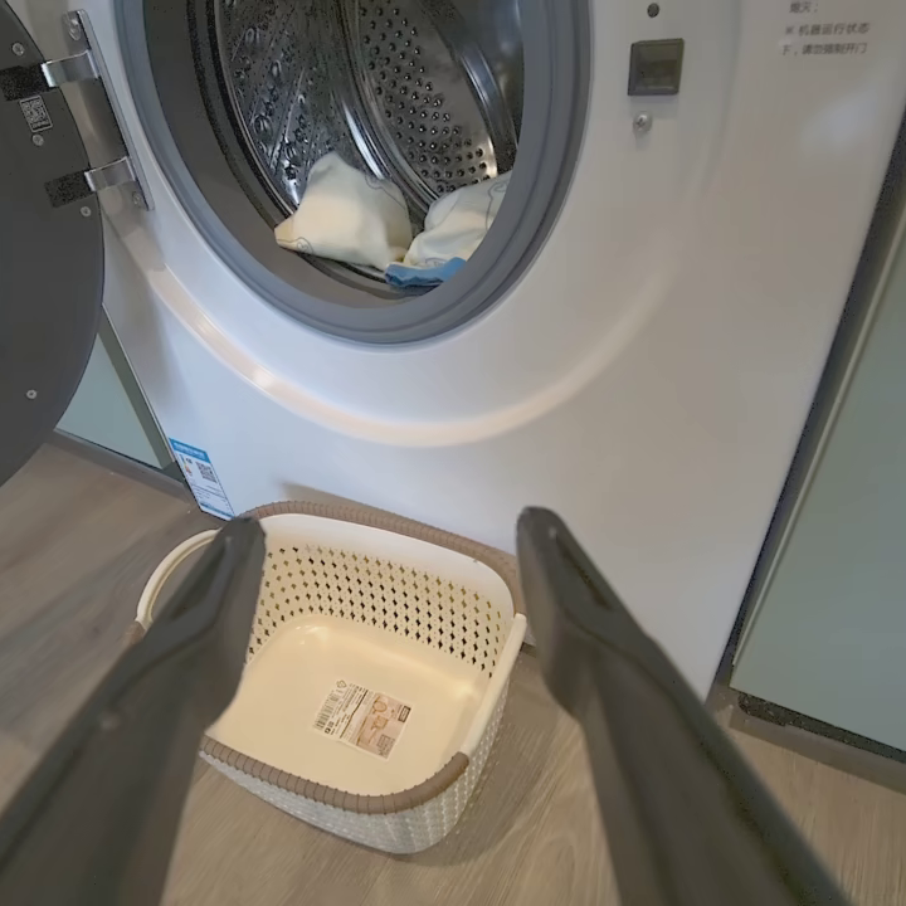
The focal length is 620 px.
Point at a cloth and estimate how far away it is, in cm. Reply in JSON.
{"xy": [347, 224], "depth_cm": 51.0}
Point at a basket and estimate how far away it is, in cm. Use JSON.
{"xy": [352, 734], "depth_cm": 55.1}
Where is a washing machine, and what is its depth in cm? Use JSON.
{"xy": [0, 167], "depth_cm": 41.9}
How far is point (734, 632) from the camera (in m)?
0.43
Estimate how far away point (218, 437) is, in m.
0.66
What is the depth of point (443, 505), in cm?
51.5
